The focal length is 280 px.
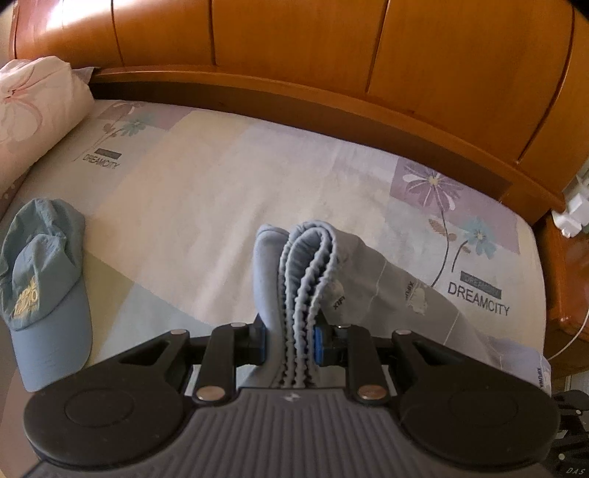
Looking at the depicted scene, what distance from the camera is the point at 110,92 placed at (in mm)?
460

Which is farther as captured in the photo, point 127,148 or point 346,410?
point 127,148

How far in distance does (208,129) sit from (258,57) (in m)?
0.14

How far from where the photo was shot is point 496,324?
0.25 meters

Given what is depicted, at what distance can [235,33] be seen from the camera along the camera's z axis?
321 millimetres

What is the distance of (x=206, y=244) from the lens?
0.30 metres

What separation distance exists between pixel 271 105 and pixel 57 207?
0.35 m

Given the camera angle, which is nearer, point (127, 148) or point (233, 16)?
point (233, 16)

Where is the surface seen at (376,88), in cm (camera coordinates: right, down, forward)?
(12.0, -22.3, 32.4)

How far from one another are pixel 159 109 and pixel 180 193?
0.24m

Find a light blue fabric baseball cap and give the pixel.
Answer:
(44, 291)

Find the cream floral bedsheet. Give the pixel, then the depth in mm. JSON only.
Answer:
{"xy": [206, 191], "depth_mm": 335}

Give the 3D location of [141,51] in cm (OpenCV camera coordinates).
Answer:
(-30.1, -39.4, 38.2)

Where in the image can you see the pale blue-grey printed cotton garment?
(412,291)

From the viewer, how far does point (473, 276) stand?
0.28 m

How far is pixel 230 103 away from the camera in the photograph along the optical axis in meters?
0.42

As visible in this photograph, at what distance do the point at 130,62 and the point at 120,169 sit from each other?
0.29 metres

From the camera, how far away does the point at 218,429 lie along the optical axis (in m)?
0.05

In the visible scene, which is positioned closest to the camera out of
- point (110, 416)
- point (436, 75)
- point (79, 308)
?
point (110, 416)

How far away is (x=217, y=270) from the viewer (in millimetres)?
284
